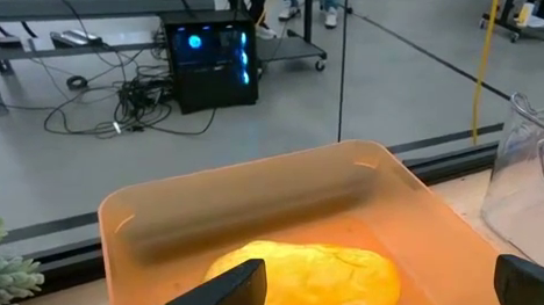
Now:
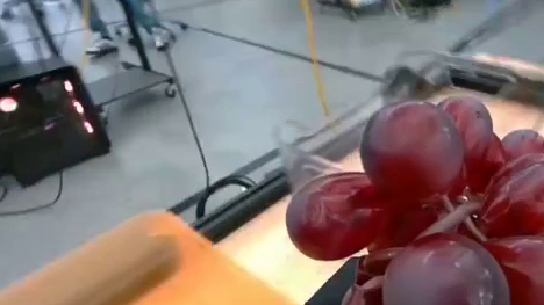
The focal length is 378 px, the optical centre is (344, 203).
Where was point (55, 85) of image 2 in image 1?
[234, 34]
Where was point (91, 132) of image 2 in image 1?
[246, 83]
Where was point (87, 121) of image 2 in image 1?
[247, 72]
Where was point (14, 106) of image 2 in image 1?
[199, 44]
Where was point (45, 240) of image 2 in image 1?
[186, 162]
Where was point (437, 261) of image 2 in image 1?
out of view
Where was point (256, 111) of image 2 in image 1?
[392, 104]
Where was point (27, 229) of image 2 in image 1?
[176, 147]
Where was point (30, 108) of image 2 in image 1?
[209, 49]
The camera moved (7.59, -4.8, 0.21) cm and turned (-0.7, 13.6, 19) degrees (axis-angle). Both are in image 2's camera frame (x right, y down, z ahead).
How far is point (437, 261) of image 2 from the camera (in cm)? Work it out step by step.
Match in image 1: out of view, so can't triangulate
Depth: about 6.2 cm
